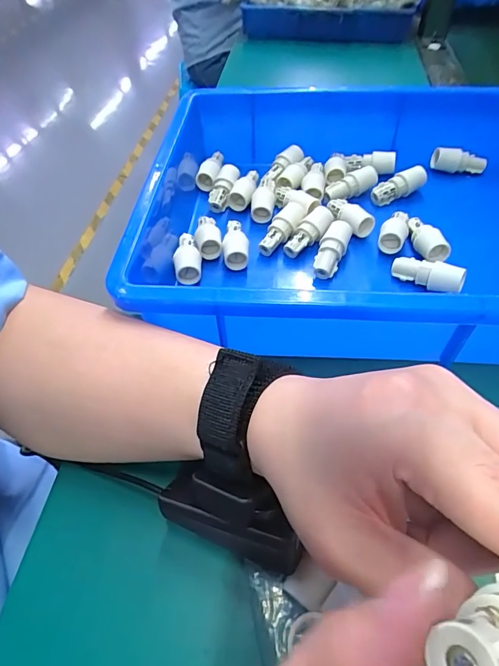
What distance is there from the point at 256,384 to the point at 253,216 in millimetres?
251

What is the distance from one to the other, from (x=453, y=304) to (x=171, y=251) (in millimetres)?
221

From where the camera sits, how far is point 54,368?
23.0 cm

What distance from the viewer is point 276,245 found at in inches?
14.26

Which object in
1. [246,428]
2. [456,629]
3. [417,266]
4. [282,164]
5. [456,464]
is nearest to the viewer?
[456,629]

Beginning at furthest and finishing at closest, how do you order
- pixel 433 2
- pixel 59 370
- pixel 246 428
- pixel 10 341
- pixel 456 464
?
pixel 433 2
pixel 10 341
pixel 59 370
pixel 246 428
pixel 456 464

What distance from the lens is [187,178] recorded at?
0.43 m

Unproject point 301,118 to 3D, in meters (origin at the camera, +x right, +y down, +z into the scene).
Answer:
(0.056, -0.228, 0.448)

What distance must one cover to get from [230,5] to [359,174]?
2.471 ft

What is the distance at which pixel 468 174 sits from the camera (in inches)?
17.26

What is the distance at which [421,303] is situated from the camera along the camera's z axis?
0.23 m

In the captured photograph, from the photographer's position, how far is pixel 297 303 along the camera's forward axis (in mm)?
236

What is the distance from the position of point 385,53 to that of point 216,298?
0.79m

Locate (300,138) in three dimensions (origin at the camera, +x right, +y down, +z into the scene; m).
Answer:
(0.057, -0.221, 0.478)

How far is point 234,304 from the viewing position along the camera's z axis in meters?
0.24

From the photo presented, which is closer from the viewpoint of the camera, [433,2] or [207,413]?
[207,413]

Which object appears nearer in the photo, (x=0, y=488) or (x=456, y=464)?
(x=456, y=464)

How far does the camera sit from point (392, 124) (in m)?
0.44

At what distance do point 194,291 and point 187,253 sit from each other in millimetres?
118

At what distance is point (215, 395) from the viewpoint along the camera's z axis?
0.616 ft

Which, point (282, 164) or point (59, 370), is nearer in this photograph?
point (59, 370)

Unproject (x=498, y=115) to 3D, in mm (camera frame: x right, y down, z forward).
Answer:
(246, -215, 416)

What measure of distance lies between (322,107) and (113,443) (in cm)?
38.3
